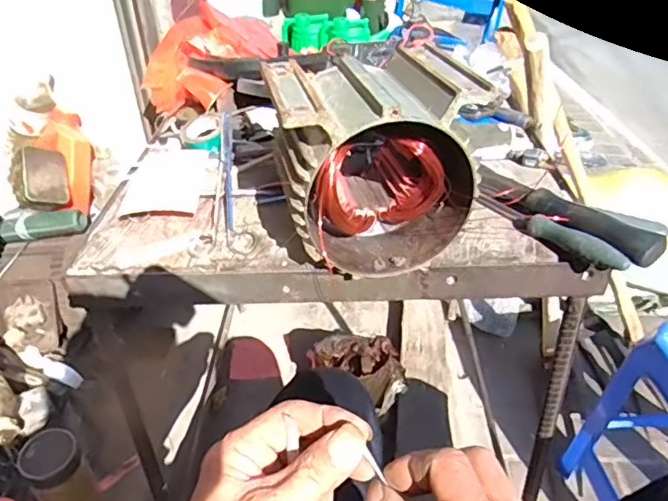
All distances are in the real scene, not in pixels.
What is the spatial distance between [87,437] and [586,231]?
808 millimetres

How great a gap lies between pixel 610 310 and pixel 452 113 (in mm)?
1419

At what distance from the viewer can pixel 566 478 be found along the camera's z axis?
1.222 metres

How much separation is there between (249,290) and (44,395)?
471 millimetres

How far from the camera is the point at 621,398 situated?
1080 mm

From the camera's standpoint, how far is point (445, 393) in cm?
113.1

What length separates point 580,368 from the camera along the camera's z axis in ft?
4.948

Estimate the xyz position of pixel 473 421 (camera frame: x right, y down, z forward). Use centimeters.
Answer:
(32.6, 40.0, 131.2)

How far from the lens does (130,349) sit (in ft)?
3.428

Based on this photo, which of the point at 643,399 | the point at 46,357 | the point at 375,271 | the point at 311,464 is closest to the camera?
the point at 311,464

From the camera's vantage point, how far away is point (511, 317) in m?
1.647

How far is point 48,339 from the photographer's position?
997mm

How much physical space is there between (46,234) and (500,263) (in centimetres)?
82.5

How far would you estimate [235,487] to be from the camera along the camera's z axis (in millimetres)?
305

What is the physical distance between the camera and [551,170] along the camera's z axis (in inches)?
26.61

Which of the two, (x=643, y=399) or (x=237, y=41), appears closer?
(x=237, y=41)

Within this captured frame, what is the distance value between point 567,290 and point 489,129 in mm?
250

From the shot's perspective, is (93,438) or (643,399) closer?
(93,438)

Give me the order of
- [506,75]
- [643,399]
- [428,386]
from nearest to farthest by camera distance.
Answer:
[506,75] < [428,386] < [643,399]

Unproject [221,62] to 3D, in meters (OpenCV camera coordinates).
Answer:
(-0.157, -0.261, 0.782)

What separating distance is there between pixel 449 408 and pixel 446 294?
64.9 cm

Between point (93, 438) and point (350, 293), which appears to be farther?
point (93, 438)

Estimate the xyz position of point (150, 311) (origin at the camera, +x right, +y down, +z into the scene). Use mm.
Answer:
(-368, 122, 1128)
